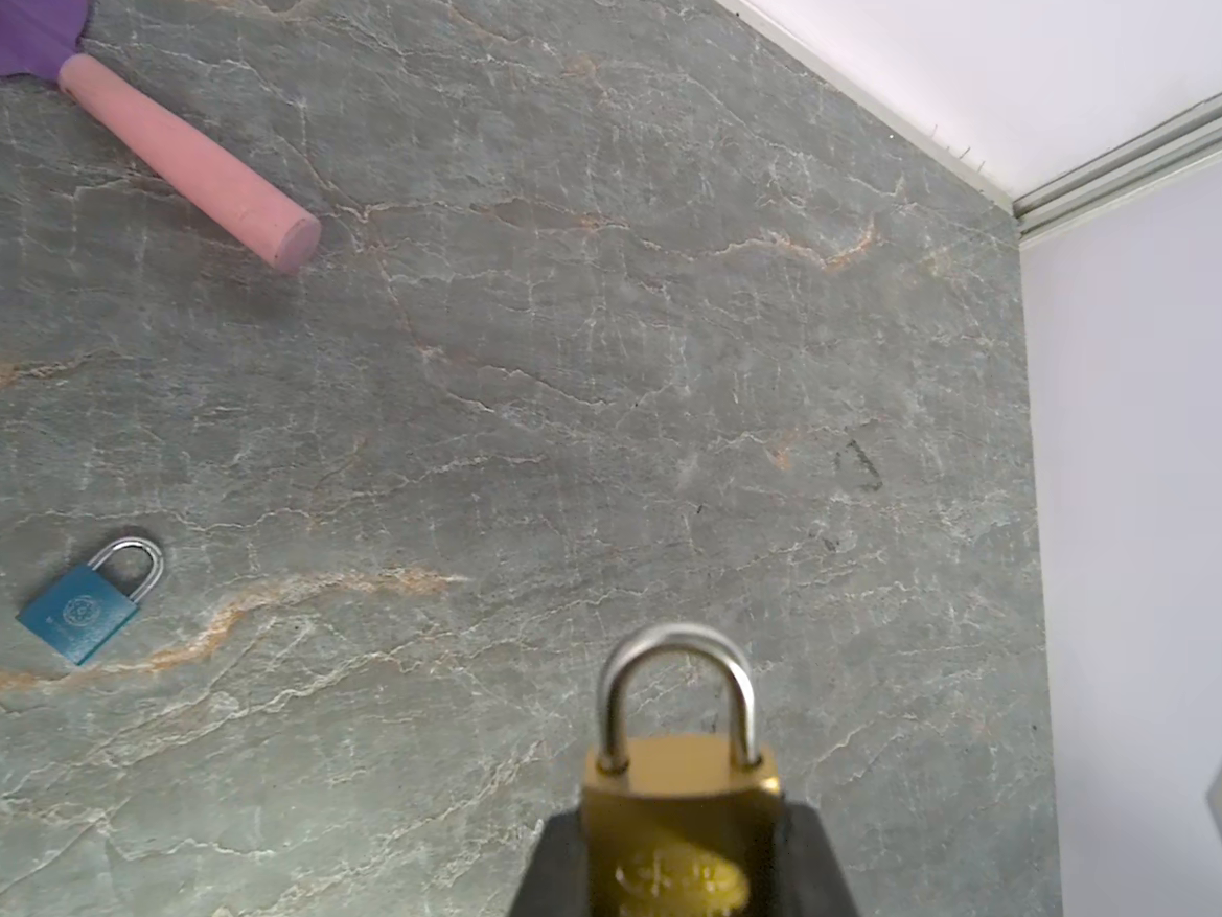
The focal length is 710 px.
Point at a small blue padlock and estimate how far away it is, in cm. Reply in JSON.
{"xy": [84, 610], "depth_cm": 24.4}
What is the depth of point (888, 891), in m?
0.44
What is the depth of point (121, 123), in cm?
27.2
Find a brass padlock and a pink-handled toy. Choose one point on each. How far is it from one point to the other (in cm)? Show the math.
Brass padlock: at (684, 797), depth ≈ 8.5 cm
Pink-handled toy: at (21, 30), depth ≈ 26.9 cm
Gap across the image ≈ 31.3 cm
Depth gap = 26.9 − 8.5 = 18.4 cm
Straight-line distance = √(gap across the image² + depth gap²) = √(31.3² + 18.4²) = 36.3 cm
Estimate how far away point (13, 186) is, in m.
0.26
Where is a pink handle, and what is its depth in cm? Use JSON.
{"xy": [230, 191], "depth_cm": 27.5}
